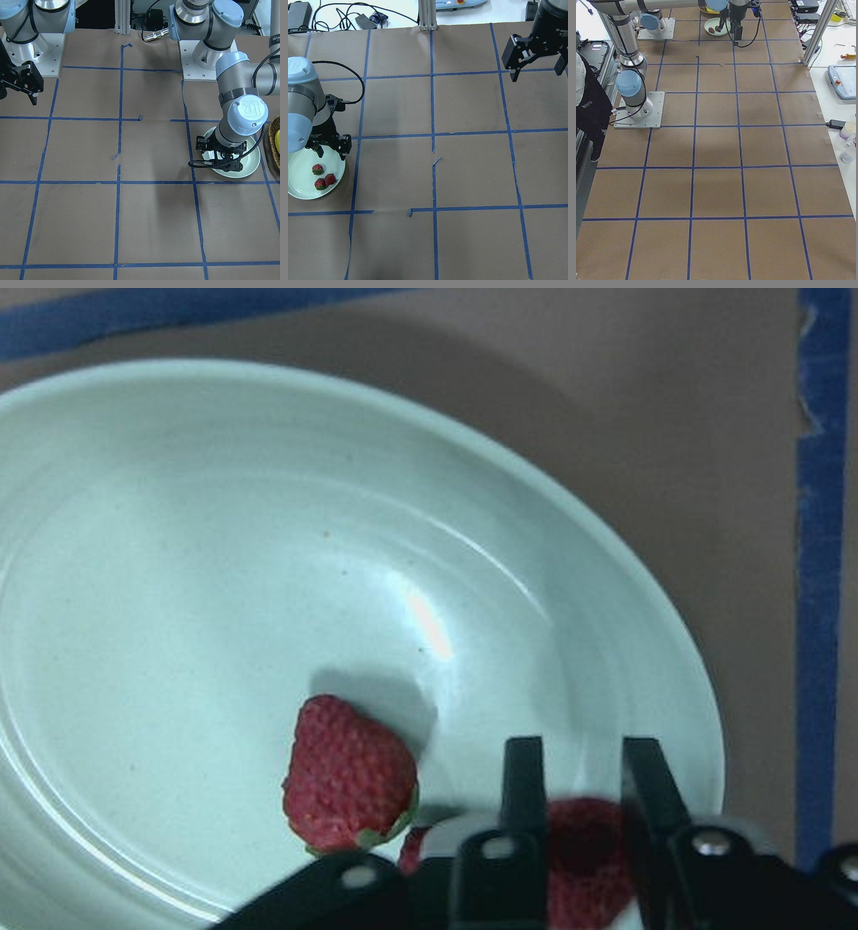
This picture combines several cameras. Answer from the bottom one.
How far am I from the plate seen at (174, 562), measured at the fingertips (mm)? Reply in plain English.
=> 102mm.
